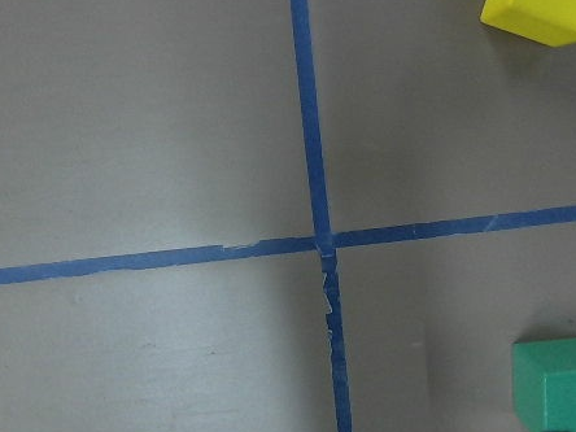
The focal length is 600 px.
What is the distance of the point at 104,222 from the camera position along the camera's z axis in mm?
367

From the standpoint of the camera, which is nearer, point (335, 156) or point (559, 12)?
point (559, 12)

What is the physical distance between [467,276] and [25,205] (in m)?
0.274

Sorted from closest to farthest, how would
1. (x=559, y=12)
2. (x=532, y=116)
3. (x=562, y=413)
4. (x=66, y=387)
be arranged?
(x=559, y=12) → (x=562, y=413) → (x=532, y=116) → (x=66, y=387)

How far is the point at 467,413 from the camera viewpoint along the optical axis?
38.8 centimetres

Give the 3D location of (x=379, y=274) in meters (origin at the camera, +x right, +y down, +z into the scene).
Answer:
(0.057, 0.036, 0.373)

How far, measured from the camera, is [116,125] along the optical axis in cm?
35.8

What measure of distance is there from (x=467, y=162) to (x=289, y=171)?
0.108 meters

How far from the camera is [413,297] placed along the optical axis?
0.376 m

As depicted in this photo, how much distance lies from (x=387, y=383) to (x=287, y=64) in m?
0.209

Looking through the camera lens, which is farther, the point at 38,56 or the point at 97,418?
the point at 97,418

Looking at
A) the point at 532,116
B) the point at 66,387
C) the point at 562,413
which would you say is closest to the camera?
the point at 562,413

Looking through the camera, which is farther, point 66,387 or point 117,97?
point 66,387

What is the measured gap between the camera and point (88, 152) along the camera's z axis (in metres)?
0.360

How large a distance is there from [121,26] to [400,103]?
167 millimetres

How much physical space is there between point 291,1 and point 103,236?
7.00 inches

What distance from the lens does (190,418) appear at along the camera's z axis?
387mm

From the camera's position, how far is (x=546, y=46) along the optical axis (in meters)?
0.352

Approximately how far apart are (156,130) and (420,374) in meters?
0.225

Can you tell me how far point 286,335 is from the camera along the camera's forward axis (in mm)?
379

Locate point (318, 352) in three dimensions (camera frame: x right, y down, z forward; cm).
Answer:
(1.9, 8.7, 38.1)

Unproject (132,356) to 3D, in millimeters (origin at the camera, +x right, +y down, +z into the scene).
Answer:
(-98, 88, 380)

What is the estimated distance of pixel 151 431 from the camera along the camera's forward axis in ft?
1.274
